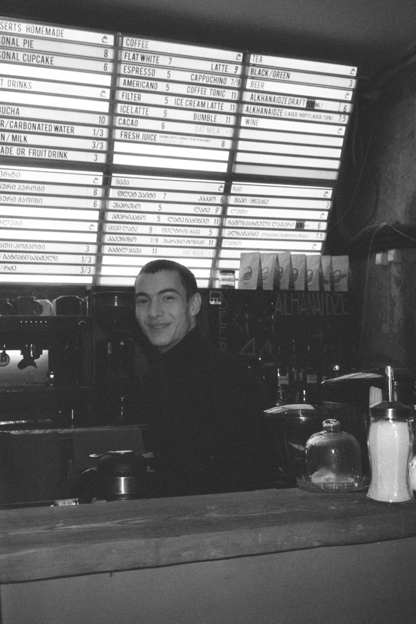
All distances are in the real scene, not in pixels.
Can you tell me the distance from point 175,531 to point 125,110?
3200 mm

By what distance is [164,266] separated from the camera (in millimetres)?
2564

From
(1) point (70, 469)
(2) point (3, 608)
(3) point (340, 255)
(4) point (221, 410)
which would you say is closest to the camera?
(2) point (3, 608)

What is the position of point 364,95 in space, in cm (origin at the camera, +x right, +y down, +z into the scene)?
(119, -164, 459)

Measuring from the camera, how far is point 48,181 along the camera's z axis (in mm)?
3896

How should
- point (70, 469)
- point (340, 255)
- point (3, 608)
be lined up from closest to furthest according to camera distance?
point (3, 608) → point (70, 469) → point (340, 255)

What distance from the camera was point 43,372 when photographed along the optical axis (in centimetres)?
399

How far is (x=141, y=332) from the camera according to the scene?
4.05m

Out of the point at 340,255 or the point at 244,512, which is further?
the point at 340,255

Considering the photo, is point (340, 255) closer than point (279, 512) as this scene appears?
No

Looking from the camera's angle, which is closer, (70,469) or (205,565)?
(205,565)

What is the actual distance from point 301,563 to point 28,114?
3220 millimetres

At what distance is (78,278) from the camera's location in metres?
4.11

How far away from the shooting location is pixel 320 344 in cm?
447

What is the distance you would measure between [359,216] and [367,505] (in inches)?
143

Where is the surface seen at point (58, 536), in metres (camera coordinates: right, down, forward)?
(-0.30, 0.45, 1.23)

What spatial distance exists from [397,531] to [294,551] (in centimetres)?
24

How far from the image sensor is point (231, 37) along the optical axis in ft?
13.4

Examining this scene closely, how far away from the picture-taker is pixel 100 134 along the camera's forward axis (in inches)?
154

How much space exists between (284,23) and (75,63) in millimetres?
1363

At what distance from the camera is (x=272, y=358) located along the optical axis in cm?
433

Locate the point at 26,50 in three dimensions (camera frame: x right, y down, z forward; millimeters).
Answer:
(-1084, -1565, 3633)

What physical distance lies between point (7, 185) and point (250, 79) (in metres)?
1.72
